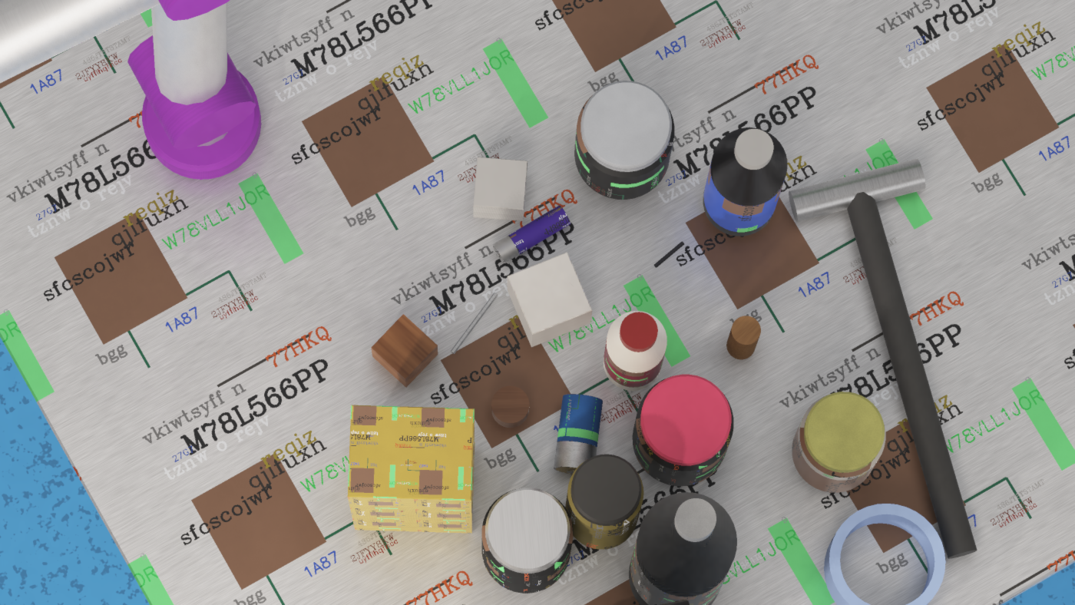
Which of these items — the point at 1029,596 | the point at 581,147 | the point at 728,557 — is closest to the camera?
the point at 728,557

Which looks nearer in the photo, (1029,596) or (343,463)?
(343,463)

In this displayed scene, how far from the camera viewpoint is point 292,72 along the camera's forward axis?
3132mm

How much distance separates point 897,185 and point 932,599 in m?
0.34

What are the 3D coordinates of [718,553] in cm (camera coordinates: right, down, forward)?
(13.7, 19.0, 283.6)

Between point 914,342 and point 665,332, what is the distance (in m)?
0.22

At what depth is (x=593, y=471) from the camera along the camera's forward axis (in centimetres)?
293.4

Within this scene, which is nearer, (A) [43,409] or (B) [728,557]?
(B) [728,557]

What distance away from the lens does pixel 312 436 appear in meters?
3.07

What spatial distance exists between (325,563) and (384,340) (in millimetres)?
188

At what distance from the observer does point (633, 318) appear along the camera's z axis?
9.714 feet

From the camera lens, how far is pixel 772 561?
10.014ft

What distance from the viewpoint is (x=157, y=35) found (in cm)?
283.3

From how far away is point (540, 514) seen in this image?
9.651 feet

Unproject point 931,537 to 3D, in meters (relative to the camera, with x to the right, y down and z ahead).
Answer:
(0.317, 0.189, 3.010)

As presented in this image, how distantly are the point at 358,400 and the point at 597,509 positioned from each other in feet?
0.84

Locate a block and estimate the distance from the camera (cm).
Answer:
(549, 299), 304.1 cm

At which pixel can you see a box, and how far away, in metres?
[411, 468], 2.890 metres

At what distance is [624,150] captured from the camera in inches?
118.82
